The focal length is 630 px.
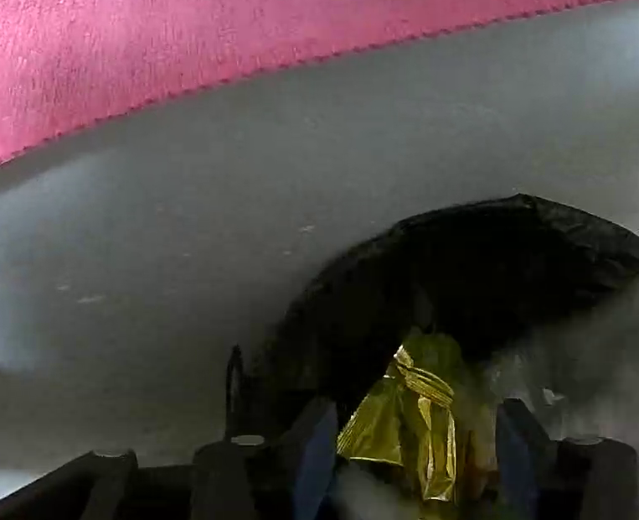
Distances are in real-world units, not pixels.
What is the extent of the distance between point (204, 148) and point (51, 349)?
6.21 inches

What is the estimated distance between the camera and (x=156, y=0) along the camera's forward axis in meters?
0.114

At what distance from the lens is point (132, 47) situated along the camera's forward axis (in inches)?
4.77

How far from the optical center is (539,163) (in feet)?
1.000

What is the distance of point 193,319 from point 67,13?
9.26 inches

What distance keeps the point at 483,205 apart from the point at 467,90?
84mm

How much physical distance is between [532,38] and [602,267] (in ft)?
0.448

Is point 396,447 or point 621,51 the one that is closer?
point 621,51

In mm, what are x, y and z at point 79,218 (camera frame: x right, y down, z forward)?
(-97, -16, 237)

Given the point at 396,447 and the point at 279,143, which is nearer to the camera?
the point at 279,143

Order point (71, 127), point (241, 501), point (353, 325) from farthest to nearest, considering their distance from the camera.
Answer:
1. point (353, 325)
2. point (71, 127)
3. point (241, 501)

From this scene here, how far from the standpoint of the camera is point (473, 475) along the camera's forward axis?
0.361m

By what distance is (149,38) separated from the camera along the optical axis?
0.121 metres

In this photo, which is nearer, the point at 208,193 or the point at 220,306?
the point at 208,193

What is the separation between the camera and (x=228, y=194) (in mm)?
254

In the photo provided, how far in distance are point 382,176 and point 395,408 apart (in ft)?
0.495

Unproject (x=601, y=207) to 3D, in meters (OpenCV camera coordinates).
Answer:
(0.178, -0.034, 0.368)

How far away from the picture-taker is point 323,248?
312mm

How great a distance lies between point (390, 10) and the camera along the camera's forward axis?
5.16 inches

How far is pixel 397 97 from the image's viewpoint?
9.26 inches

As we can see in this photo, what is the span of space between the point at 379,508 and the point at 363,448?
0.137 ft

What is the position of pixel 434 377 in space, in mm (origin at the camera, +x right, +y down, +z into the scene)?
(67, 70, 364)

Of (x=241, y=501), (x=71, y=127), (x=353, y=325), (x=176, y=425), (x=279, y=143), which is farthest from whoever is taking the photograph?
(x=176, y=425)
